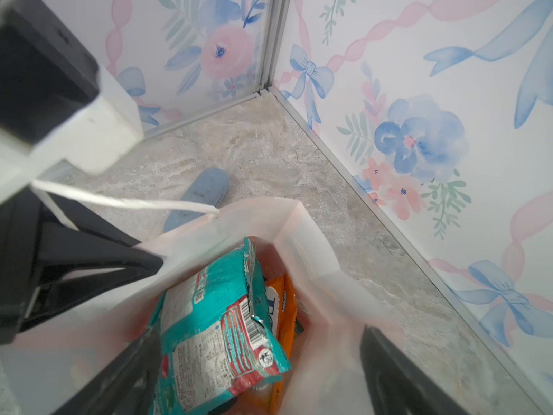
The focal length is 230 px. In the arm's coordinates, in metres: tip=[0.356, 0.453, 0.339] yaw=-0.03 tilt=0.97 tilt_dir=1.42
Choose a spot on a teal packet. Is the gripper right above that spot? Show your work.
Teal packet: at (213, 323)
Going straight down, the gripper lands at: (234, 342)
Offset right in the image ≈ -0.018 m
Offset up in the image ≈ 0.014 m
Image right, in the arm's axes = (cos(yaw), sin(yaw)) = (cos(-0.03), sin(-0.03)) = (1.000, -0.030)
Image up, in the arm's axes = (-sin(yaw), cos(yaw)) = (0.030, 1.000)
Move = offset right * image right + offset up * image up = -0.018 * (1.000, -0.030) + 0.014 * (0.030, 1.000) = (-0.018, 0.015) m
New position = tip + move = (0.356, 0.453) + (-0.018, 0.015) = (0.338, 0.468) m
Distance to move = sqrt((-0.018)^2 + 0.015^2) = 0.023 m
Lined up (within 0.02 m)? 0.023 >= 0.02, so no
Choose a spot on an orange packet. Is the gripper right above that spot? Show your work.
Orange packet: at (283, 305)
Going straight down, the gripper lands at: (234, 342)
Offset right in the image ≈ 0.064 m
Offset up in the image ≈ 0.037 m
Image right, in the arm's axes = (cos(yaw), sin(yaw)) = (cos(-0.03), sin(-0.03)) = (1.000, -0.030)
Image up, in the arm's axes = (-sin(yaw), cos(yaw)) = (0.030, 1.000)
Move = offset right * image right + offset up * image up = 0.064 * (1.000, -0.030) + 0.037 * (0.030, 1.000) = (0.065, 0.035) m
New position = tip + move = (0.356, 0.453) + (0.065, 0.035) = (0.421, 0.488) m
Distance to move = sqrt(0.065^2 + 0.035^2) = 0.074 m
Lined up (within 0.02 m)? 0.074 >= 0.02, so no
